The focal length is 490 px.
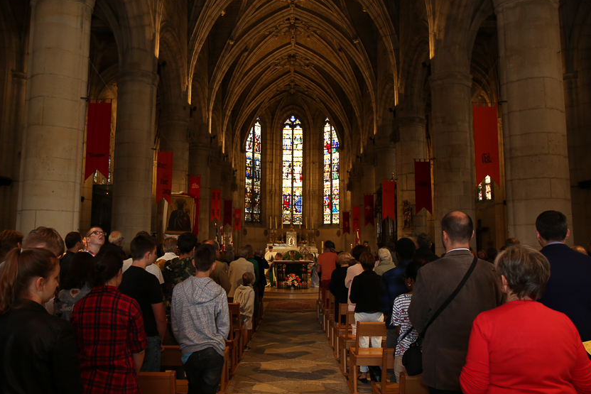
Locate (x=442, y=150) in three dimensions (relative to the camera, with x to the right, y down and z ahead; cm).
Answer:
(374, -120, 1264)

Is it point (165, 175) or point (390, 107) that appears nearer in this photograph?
point (165, 175)

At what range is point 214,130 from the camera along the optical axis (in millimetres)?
26885

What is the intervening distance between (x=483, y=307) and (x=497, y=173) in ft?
25.5

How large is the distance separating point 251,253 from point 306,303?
4.27 meters

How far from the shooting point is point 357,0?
20294 millimetres

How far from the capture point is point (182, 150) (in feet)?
57.5

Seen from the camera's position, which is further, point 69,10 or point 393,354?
point 69,10

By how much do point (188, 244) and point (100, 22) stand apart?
45.2 feet

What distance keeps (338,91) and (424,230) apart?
18332mm

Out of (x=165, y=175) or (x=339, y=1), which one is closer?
(x=165, y=175)

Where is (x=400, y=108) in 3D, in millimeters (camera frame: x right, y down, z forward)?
(3637, -3090, 17187)

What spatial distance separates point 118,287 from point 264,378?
3284 millimetres

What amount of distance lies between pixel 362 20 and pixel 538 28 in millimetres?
16593

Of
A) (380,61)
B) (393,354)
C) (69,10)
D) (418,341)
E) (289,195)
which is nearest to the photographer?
(418,341)

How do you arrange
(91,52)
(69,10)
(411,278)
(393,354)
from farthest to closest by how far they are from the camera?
(91,52), (69,10), (393,354), (411,278)

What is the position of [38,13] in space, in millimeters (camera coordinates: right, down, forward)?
(-4127, -2935, 7779)

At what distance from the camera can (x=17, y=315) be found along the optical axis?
1.99 metres

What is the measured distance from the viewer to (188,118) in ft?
59.1

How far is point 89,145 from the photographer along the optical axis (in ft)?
32.7

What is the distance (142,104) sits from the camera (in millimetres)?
12582

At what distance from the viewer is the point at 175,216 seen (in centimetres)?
1440

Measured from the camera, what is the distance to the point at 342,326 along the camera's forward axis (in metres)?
7.37
